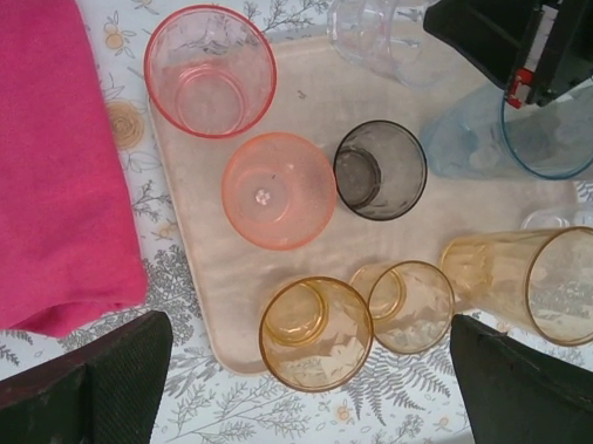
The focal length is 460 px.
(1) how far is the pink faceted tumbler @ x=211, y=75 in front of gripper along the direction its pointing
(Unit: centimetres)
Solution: 27.5 centimetres.
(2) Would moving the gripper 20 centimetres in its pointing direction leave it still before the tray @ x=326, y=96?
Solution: Yes.
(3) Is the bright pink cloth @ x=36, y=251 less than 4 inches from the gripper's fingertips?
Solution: No.
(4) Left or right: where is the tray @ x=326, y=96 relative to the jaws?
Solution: Right.
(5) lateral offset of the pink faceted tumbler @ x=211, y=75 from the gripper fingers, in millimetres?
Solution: Left 81 millimetres.
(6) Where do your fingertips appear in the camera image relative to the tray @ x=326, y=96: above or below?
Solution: Below.
